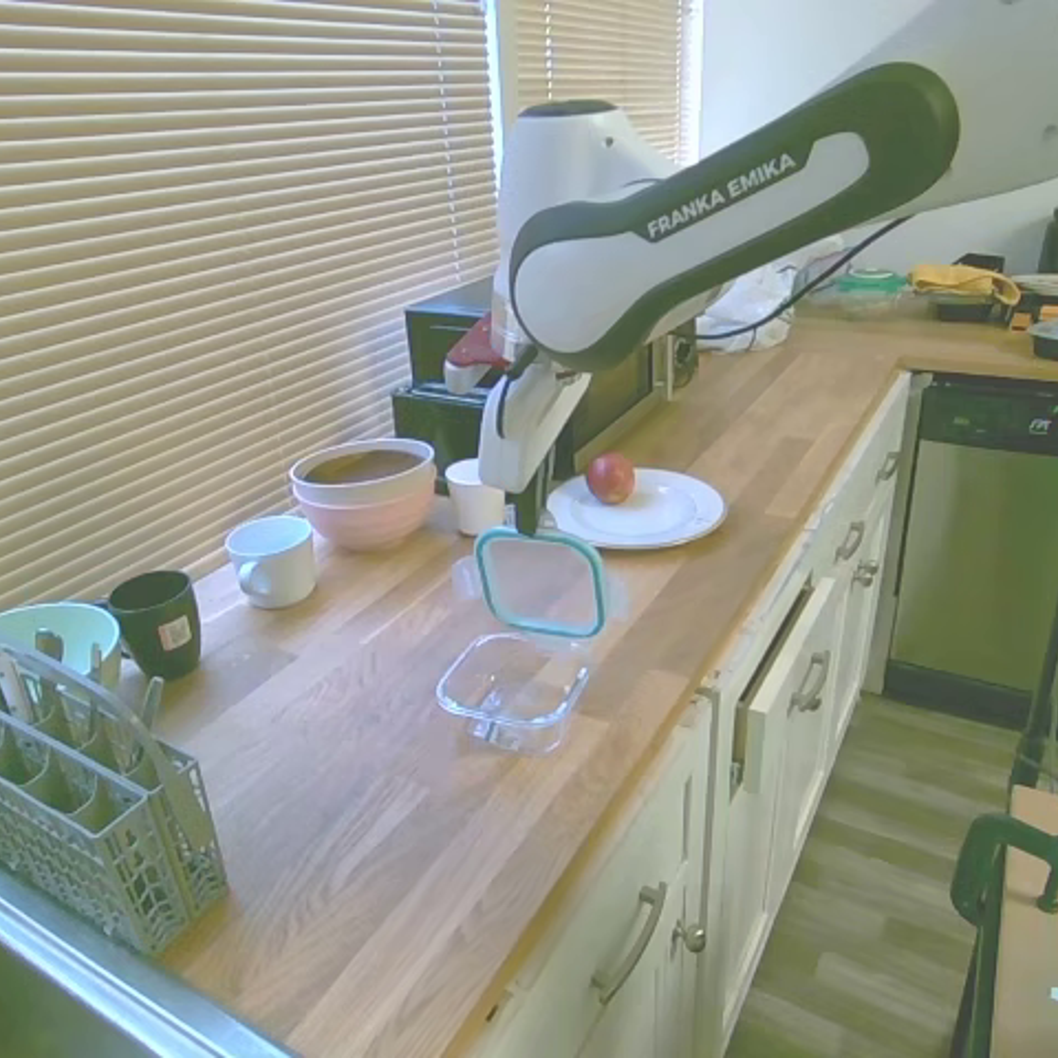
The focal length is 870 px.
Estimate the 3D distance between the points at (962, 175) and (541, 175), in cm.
26.3
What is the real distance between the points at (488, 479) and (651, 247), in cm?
23.6
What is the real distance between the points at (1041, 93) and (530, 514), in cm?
48.0
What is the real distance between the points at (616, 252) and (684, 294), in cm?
4.4
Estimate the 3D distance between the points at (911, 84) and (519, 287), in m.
0.22
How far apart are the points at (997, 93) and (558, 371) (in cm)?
33.1
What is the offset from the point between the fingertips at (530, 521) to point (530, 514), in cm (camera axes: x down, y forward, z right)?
-0.6, -1.8, 0.0
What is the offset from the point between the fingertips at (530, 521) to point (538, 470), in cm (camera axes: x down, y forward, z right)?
-4.2, -6.0, 0.7
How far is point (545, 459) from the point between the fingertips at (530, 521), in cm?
7.4
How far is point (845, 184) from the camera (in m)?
0.41
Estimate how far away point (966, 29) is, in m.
0.38
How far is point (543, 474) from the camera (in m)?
0.74
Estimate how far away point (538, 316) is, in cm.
50.7
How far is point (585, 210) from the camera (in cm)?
48.2
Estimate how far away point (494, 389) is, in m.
0.63
